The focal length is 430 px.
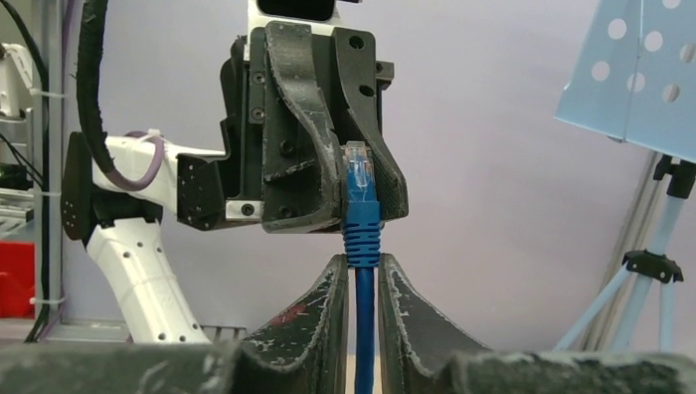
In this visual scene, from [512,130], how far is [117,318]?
0.730 metres

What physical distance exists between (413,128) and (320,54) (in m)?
0.508

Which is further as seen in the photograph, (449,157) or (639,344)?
(639,344)

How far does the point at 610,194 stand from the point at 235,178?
0.757 metres

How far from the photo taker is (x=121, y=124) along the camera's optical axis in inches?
25.75

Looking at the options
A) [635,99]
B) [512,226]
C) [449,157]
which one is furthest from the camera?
[512,226]

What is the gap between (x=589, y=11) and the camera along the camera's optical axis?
679 millimetres

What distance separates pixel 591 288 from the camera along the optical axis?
33.59 inches

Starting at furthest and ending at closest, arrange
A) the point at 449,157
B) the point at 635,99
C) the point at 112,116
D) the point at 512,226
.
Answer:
the point at 512,226 → the point at 449,157 → the point at 112,116 → the point at 635,99

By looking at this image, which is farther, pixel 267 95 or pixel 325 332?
pixel 267 95

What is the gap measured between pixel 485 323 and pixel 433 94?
466mm

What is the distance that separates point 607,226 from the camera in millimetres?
813

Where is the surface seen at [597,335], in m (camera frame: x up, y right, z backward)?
(-0.281, 0.505, -0.828)

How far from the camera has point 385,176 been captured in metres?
0.144

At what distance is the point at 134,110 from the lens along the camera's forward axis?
65.1 cm

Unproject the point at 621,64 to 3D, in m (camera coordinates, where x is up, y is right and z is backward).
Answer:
(0.138, 0.284, -0.426)

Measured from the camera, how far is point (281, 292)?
2.481 feet

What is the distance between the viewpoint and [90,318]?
71.5cm

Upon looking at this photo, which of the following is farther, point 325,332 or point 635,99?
point 635,99

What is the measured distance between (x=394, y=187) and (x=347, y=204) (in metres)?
0.017

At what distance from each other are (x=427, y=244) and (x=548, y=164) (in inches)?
10.32

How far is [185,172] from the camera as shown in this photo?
343 mm

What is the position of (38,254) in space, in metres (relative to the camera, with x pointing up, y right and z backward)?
(-0.084, -0.450, -0.651)
